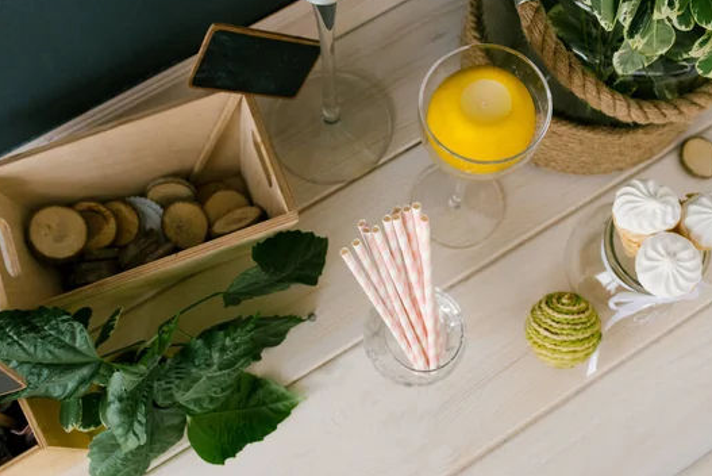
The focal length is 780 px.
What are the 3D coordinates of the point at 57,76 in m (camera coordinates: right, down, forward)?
(-0.34, -0.18, 0.88)

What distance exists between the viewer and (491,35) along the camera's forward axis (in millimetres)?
884

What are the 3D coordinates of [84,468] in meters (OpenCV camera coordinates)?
(-0.30, 0.25, 0.87)

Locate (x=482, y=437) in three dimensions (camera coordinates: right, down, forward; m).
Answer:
(0.14, 0.22, 0.88)

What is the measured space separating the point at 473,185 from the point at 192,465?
462mm

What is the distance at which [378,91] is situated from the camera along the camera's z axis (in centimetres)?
100

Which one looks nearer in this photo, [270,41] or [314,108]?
[270,41]

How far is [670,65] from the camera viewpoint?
0.75 meters

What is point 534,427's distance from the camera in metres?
0.88

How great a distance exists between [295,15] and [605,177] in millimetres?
443

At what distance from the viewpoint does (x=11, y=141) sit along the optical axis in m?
0.95

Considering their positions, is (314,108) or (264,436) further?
(314,108)

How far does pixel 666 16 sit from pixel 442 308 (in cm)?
40

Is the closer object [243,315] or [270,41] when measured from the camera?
[270,41]

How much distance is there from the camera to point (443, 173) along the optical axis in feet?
3.18

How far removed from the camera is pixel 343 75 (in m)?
1.01

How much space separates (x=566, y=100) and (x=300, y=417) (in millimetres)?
458

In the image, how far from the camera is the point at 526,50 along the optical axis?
0.85m

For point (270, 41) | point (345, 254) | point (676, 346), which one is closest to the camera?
point (345, 254)

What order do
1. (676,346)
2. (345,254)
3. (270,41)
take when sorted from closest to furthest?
(345,254) < (270,41) < (676,346)

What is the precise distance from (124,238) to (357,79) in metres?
0.35

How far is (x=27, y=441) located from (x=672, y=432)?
70 cm

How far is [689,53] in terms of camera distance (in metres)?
0.68
